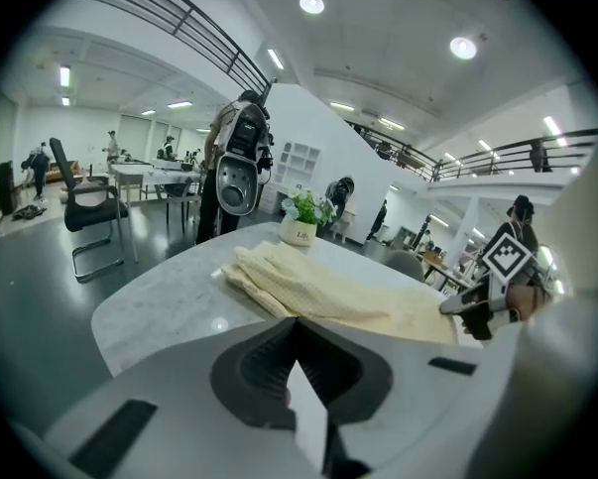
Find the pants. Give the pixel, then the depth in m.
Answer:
(321, 291), 0.224 m

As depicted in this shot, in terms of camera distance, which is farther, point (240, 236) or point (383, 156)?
point (383, 156)

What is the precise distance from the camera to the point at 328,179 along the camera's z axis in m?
3.562

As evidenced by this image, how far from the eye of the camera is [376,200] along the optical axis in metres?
3.501

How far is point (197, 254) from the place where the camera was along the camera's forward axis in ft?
0.891

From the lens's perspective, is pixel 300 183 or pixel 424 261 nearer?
pixel 424 261

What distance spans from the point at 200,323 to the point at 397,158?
6.096 metres

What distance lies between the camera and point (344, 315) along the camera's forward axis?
8.87 inches

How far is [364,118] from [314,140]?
4.442 metres

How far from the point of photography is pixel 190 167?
120.1 centimetres

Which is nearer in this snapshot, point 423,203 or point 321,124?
point 321,124

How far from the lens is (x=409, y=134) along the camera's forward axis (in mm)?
5037

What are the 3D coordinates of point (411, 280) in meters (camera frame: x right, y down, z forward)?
(0.513, 0.183, 0.586)

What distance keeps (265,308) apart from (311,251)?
30.0 cm

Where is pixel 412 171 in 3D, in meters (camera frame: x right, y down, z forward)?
(3.816, -2.308, 4.152)

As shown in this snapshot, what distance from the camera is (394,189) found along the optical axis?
4570mm

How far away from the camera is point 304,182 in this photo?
367.0 cm

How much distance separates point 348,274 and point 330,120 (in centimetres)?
415.9
